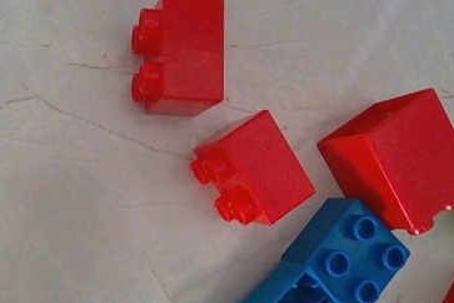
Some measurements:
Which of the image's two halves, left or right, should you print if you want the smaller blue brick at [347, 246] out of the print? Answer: left
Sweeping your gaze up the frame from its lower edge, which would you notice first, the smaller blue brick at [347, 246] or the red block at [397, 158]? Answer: the smaller blue brick
